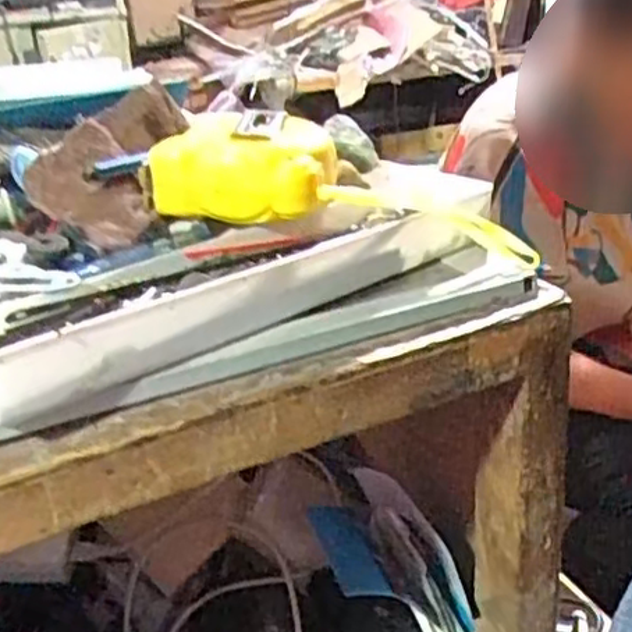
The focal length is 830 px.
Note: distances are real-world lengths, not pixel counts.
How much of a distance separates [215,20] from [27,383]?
2.41 m

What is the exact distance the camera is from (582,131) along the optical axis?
45.76 inches

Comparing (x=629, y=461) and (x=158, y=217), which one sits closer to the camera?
(x=158, y=217)

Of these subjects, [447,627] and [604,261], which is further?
[604,261]

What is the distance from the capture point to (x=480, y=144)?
100.7cm

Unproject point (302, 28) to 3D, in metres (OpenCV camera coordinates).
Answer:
(-0.037, -0.811, 2.330)

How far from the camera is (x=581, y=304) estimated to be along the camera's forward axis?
1.04 metres

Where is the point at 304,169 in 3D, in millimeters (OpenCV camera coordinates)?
(-5, -67, 377)

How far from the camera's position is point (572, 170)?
48.16 inches

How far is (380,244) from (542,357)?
0.09m

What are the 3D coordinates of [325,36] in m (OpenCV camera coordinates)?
(0.025, -0.759, 2.245)

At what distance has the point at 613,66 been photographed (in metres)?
1.05

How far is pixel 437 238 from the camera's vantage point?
406 mm

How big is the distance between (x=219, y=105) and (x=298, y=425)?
213.0 cm

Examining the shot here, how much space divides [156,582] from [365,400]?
0.37 metres

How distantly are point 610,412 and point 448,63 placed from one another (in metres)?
1.47

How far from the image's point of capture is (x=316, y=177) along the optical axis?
0.38m

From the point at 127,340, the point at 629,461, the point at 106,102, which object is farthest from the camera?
the point at 629,461

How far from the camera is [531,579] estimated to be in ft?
1.45

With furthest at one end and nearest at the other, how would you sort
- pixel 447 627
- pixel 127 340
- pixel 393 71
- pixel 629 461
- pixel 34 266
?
pixel 393 71, pixel 629 461, pixel 447 627, pixel 34 266, pixel 127 340

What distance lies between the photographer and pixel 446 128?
2390 millimetres

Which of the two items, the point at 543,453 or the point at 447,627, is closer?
the point at 543,453

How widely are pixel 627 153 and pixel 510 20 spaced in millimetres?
1315
